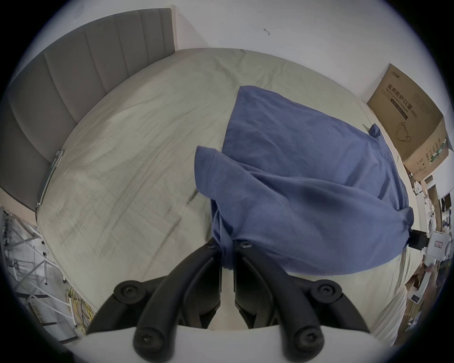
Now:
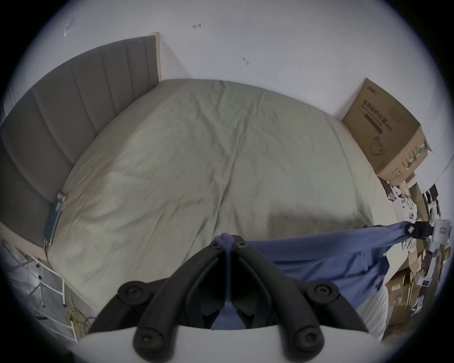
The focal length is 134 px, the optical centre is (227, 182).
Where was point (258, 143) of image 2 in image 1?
[286, 94]
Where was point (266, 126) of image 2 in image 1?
[293, 84]
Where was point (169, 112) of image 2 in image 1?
[184, 67]
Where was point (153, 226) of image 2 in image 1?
[146, 166]
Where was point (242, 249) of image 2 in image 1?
on the gripper
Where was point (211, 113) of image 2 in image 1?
[232, 67]
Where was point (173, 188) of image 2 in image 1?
[181, 123]
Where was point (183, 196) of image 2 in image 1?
[193, 131]
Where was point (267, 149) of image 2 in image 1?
[297, 101]
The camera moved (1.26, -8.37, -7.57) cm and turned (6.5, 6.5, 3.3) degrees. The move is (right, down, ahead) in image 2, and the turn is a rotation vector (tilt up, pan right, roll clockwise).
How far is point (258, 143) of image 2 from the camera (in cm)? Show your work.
In image 1: (286, 94)
Lens distortion: too large to triangulate
Depth ≈ 39.6 cm
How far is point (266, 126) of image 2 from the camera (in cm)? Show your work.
In image 1: (293, 84)
Lens distortion: too large to triangulate
Depth ≈ 45.7 cm
